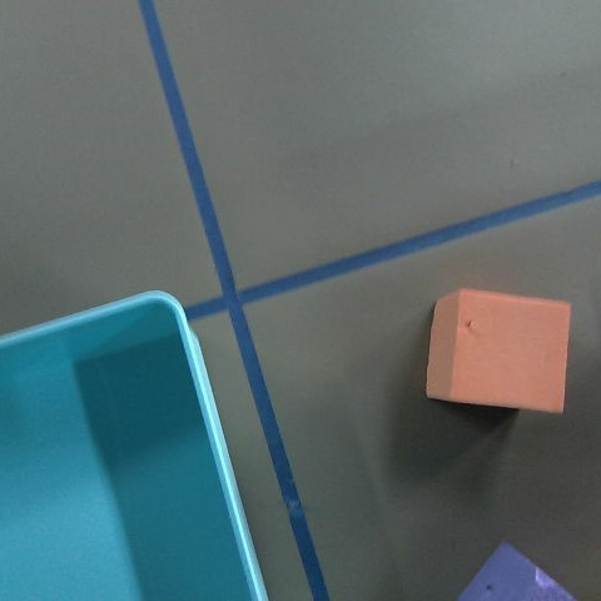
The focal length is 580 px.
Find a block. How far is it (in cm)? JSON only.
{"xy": [500, 344], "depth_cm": 33.0}
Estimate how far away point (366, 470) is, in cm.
37.5
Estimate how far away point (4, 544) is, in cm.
36.5
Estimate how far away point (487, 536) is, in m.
0.372
